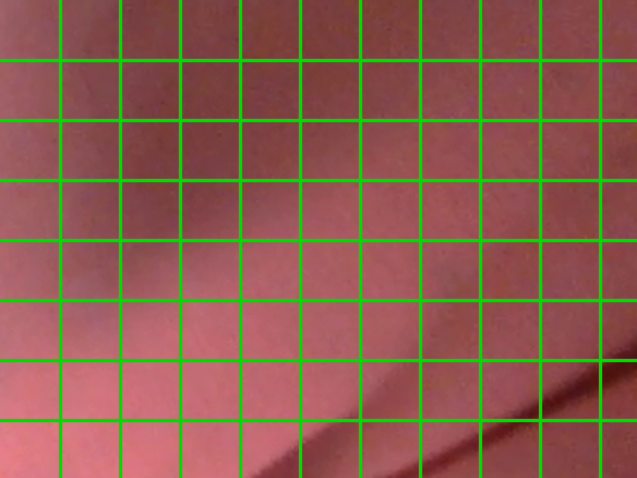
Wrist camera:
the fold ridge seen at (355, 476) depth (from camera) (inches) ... 4
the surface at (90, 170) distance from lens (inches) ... 5
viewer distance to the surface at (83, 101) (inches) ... 5
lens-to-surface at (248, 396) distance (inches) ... 4
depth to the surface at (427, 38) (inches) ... 4
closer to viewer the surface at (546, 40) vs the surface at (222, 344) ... surface at (546, 40)
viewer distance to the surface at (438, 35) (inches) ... 4
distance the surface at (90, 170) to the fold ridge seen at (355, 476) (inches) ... 2
